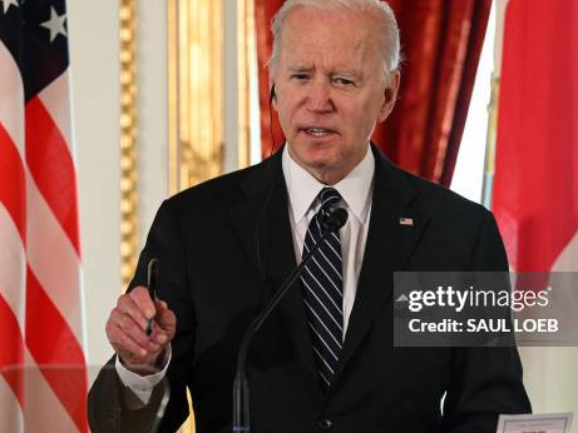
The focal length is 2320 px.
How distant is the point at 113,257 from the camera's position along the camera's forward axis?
8.10 metres

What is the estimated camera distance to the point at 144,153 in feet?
27.0

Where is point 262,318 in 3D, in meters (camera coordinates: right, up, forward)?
(-0.05, -0.18, 4.12)

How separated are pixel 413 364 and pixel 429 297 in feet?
0.66

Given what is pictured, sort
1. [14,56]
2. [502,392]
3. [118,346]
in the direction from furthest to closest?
[14,56], [502,392], [118,346]

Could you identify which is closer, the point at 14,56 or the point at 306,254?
the point at 306,254

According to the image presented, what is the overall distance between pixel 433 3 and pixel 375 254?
3295 mm

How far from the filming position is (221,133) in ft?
27.3

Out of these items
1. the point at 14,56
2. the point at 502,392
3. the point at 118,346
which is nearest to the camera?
the point at 118,346

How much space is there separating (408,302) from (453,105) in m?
3.20

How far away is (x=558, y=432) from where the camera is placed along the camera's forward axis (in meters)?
3.80

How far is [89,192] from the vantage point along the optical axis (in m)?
8.13

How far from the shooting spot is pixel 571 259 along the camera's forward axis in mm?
7736

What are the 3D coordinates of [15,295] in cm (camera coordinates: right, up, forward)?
(-82, -24, 695)

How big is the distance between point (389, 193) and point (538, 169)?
245 cm

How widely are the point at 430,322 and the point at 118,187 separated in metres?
3.17

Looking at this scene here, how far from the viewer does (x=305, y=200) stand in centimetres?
530

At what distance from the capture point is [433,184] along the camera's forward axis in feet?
18.9

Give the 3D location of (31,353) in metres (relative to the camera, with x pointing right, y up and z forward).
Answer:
(-0.81, -0.43, 7.33)

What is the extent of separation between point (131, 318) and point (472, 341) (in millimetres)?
1302

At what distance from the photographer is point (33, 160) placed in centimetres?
742

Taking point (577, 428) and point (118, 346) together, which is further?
point (577, 428)
